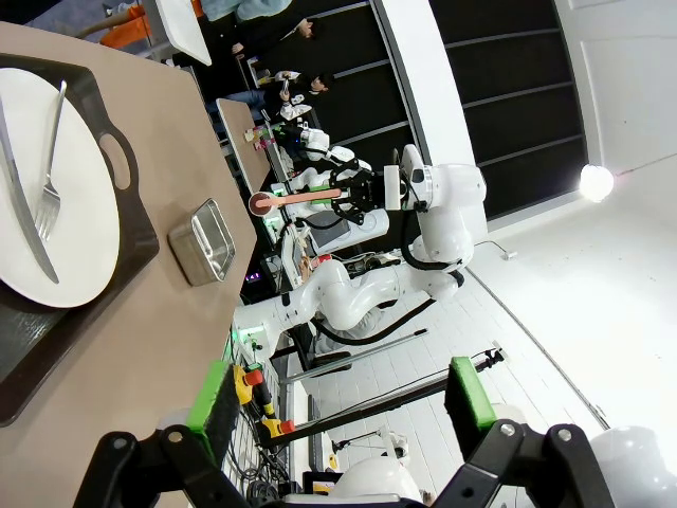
Which is more close to camera, the table seen at (181, 139) or the spot at (561, 107)?
the table seen at (181, 139)

Work out which of the spot at (621, 111) and the tray seen at (139, 238) is closer to the camera.
the tray seen at (139, 238)

Could you estimate how far the spot at (30, 111) is from the camera? Use feet.
about 0.9 feet

